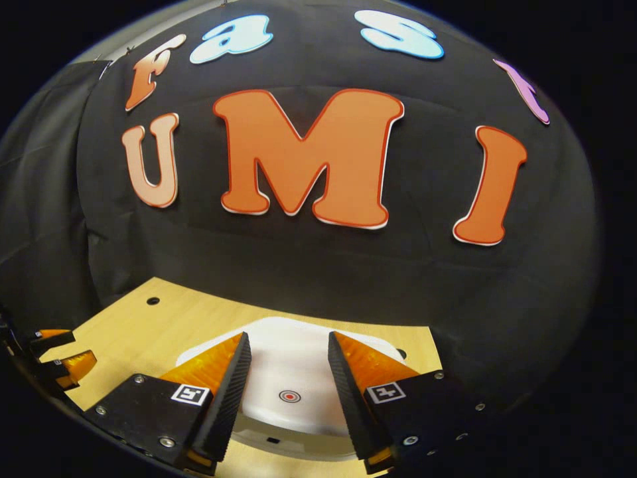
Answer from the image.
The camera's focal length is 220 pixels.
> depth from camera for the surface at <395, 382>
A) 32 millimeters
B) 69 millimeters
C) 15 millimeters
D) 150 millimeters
B
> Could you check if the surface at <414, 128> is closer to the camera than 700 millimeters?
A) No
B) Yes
B
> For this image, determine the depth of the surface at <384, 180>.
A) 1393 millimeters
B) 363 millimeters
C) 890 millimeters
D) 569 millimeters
B
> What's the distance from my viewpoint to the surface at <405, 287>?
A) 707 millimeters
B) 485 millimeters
B
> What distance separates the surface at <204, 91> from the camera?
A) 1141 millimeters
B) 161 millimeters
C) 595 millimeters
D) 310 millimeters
D
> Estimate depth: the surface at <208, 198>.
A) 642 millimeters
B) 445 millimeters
B
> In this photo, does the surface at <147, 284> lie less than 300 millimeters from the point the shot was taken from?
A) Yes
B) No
B
